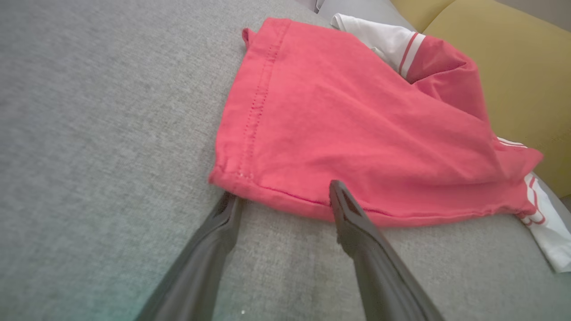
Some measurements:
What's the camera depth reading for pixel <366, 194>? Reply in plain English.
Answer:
That's 12.3 cm.
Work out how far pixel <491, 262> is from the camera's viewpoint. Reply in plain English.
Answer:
Roughly 15.6 cm from the viewpoint.
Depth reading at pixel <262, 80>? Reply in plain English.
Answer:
The depth is 12.4 cm.
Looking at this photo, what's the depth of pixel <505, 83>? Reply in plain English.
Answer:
70.7 cm.
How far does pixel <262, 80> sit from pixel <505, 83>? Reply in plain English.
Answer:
The distance is about 99.6 cm.
